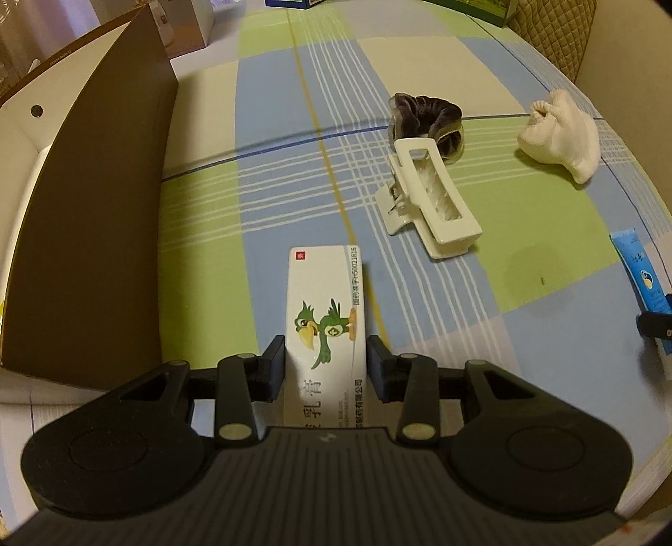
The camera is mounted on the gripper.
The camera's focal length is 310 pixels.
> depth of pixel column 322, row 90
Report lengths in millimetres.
264
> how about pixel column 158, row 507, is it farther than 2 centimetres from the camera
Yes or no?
Yes
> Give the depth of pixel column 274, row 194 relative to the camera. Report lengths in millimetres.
216
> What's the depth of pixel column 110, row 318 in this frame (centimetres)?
12.6
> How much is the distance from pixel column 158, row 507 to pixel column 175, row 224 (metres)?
0.208
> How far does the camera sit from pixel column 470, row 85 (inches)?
10.4
